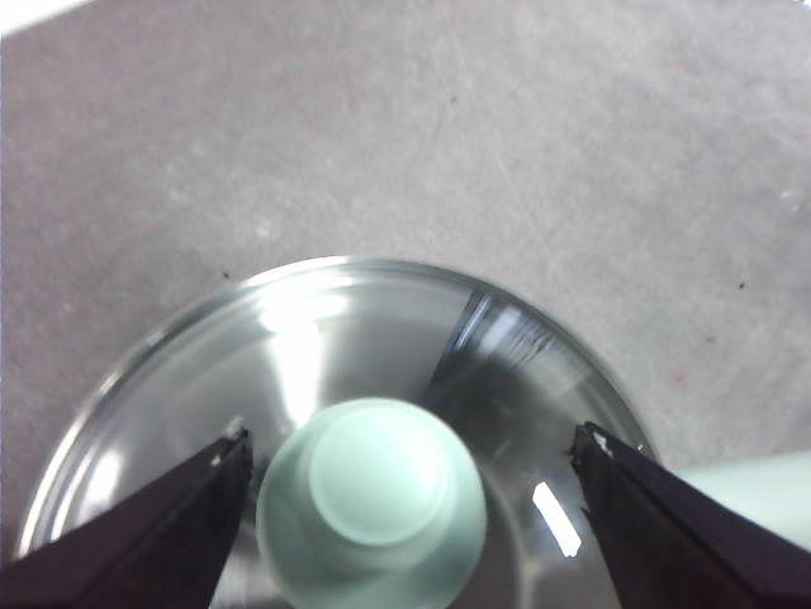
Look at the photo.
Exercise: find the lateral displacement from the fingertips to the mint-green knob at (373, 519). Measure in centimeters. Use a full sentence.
For the fingers to line up with the mint-green knob at (373, 519), the hand should shift 0.9cm left.
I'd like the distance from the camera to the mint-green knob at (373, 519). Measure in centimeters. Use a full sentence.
The mint-green knob at (373, 519) lies at roughly 10.5cm from the camera.
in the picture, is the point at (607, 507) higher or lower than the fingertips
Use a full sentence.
In the picture, the point at (607, 507) appears lower than the fingertips.
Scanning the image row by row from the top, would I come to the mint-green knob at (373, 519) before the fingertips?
No.
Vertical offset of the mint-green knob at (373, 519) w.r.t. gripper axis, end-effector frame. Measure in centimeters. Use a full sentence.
Relative to where the jaws point in the wrist view, the mint-green knob at (373, 519) is 0.3cm down.
